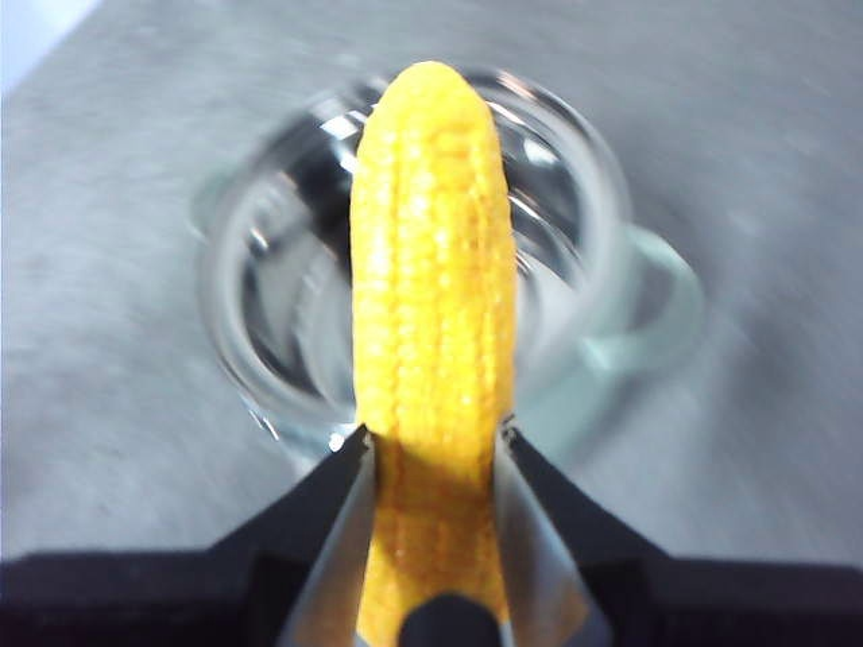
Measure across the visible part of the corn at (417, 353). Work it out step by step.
Physical span: about 3.2 cm
Edges: (354, 355), (513, 352)
Span in the image = sqrt((513 - 354)^2 + (355 - 352)^2) = 159 px
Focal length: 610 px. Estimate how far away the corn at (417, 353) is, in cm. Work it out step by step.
Depth = focal length * physical span / span in the image = 610 * 3.2 / 159 = 12.3 cm
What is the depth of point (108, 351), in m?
0.509
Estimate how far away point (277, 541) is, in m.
0.082
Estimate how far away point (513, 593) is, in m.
0.109
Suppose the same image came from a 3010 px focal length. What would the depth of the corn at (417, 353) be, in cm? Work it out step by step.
Depth = focal length * physical span / span in the image = 3010 * 3.2 / 159 = 60.6 cm
